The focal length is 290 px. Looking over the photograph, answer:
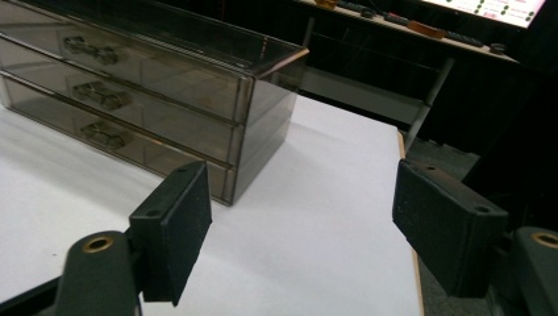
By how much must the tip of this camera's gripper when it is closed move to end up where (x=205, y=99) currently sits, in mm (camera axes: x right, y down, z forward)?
(-56, -44, 72)

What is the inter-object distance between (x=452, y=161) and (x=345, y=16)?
57.14 inches

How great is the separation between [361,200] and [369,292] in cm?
9.7

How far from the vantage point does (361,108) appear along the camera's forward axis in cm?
171.8

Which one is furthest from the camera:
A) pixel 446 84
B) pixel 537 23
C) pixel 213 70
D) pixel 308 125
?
pixel 446 84

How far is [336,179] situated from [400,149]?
150 mm

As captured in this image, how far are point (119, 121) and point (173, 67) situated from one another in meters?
0.073

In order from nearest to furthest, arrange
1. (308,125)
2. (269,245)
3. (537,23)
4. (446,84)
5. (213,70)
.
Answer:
(213,70)
(269,245)
(308,125)
(537,23)
(446,84)

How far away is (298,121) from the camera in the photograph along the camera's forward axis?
0.377 meters

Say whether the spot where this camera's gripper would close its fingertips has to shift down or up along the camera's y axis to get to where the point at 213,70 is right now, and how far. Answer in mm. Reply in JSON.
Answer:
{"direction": "up", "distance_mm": 59}

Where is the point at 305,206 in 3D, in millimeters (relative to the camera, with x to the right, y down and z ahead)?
(23, 41, 242)

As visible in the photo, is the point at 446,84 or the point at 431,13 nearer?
the point at 431,13

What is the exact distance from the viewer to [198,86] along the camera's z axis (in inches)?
7.18

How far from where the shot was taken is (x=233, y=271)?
17.6cm

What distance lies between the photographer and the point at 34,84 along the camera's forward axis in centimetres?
23.5

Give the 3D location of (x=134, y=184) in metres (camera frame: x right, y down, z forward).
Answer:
(-0.110, 0.021, 0.218)

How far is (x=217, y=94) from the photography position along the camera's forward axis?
18.0 cm

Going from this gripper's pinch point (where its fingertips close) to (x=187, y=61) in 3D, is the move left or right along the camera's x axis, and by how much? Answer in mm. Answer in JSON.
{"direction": "left", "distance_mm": 65}

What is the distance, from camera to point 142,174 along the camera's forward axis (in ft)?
0.754

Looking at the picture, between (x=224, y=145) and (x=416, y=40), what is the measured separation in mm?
1134

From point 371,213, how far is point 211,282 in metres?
0.150

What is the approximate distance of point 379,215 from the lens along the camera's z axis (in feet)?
0.833

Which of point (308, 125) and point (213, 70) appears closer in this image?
point (213, 70)

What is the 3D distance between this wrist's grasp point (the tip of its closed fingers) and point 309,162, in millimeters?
190

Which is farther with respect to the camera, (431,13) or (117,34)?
(431,13)

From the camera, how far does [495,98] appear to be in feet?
6.342

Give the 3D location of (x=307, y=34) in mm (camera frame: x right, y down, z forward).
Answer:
(173, -742, 1723)
